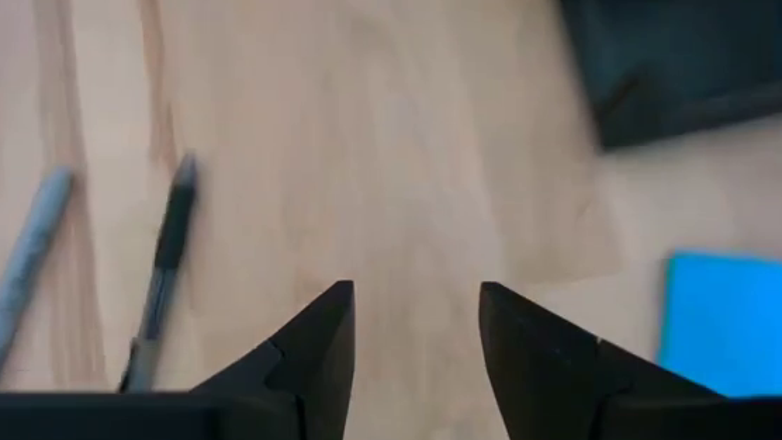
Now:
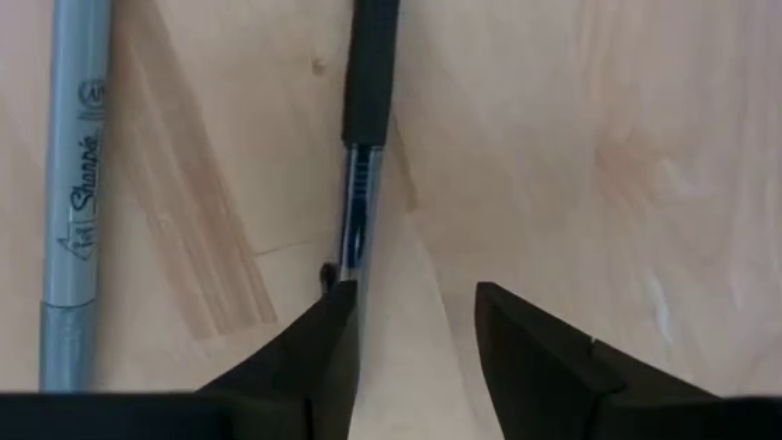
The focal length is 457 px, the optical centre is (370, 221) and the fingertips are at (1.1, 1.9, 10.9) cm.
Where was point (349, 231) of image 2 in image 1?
[152, 314]
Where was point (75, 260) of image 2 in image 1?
[3, 318]
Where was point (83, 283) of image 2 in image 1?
[4, 335]
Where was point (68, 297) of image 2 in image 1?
out of view
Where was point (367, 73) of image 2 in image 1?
[172, 233]
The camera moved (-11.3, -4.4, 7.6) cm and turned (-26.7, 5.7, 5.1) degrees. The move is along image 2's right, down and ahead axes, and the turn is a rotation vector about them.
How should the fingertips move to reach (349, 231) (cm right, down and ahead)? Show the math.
In image 1: (152, 314)
Lens distortion: small
Without the rotation = (152, 314) rotated by (26.7, -5.7, -5.1) degrees = (91, 119)
Parallax in x = 91 - 349 = -258 px
Pixels from centre = 91 - 370 = -279 px
Depth = (focal length * move right - pixels from centre * move ahead) / parallax = (457 * (-11.3) - (-279) * 7.6) / (-258) = (-5164.1 - (-2120.4)) / (-258) = -3043.7 / (-258) = 11.8 cm
Right of the camera = (x - centre x) * depth / focal length = (349 - 370) * 11.8 / 457 = -0.5 cm
Down from the camera = (y - centre y) * depth / focal length = (231 - 221) * 11.8 / 457 = 0.3 cm
From the fingertips = (right, down, depth) - fingertips = (-0.5, 0.3, 11.8) - (1.1, 1.9, 10.9) = (-1.6, -1.6, 0.9) cm
Would the fingertips close on that exact spot? maybe
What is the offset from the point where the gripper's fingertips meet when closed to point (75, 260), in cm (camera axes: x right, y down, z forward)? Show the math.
In image 1: (3, 318)
Lens distortion: small
Without the rotation = (3, 318) rotated by (26.7, -5.7, -5.1) degrees = (-74, 138)
Parallax in x = -74 - 75 = -149 px
Pixels from centre = -74 - 370 = -444 px
Depth = (focal length * move right - pixels from centre * move ahead) / parallax = (457 * (-11.3) - (-444) * 7.6) / (-149) = (-5164.1 - (-3374.4)) / (-149) = -1789.7 / (-149) = 12.0 cm
Right of the camera = (x - centre x) * depth / focal length = (75 - 370) * 12.0 / 457 = -7.7 cm
Down from the camera = (y - centre y) * depth / focal length = (260 - 221) * 12.0 / 457 = 1.0 cm
From the fingertips = (right, down, depth) - fingertips = (-7.7, 1.0, 12.0) - (1.1, 1.9, 10.9) = (-8.8, -0.9, 1.1) cm
Would the fingertips close on that exact spot? no
